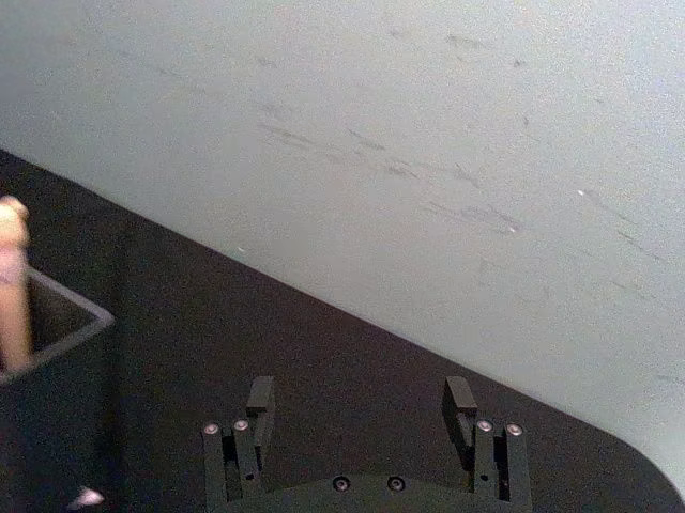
Q1. Depth ordering question: the spot at <605, 50> in front of the holder near <64, 322> relative to the camera? (Y/N)
A1. N.

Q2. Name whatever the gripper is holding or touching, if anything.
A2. Nothing; its jaws are empty

Q3. I'd like to know which is nearer the camera: the spot at <522, 323> or the spot at <75, 176>.
A3. The spot at <522, 323>.

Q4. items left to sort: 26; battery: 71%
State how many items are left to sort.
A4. 26 items

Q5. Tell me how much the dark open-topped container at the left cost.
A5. The photo can't show what the container cost, so I can't tell.

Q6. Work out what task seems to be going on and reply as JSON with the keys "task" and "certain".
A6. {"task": "unclear; the open gripper is near a dark container with something in it", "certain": false}

